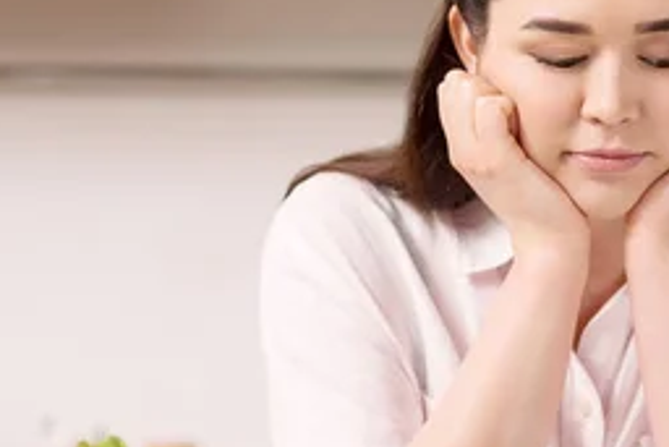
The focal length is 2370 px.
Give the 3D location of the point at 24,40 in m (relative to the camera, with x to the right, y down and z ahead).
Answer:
(-0.38, -0.22, 2.89)

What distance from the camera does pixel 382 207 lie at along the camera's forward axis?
176 centimetres

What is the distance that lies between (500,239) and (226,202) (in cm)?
117

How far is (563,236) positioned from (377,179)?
0.21 meters

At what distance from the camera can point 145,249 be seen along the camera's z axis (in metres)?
2.89

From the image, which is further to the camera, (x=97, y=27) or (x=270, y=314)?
(x=97, y=27)

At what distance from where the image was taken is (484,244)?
174 centimetres

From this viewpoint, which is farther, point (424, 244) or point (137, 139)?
point (137, 139)

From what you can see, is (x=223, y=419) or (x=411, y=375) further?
(x=223, y=419)

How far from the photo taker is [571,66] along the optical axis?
158cm

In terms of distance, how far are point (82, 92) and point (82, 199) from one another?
13 cm

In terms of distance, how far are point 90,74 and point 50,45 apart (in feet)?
0.20

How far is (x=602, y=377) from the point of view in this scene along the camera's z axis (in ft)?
5.74

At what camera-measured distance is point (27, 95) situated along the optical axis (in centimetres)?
290

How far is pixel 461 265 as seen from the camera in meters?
1.74

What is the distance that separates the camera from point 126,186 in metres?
2.89

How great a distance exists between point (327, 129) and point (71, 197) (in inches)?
12.8

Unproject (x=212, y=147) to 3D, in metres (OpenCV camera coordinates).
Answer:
(-0.15, -0.09, 2.89)

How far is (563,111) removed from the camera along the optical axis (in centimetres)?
159

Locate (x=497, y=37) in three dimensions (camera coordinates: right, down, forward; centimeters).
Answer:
(11, -13, 163)

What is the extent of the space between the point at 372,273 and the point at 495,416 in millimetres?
216
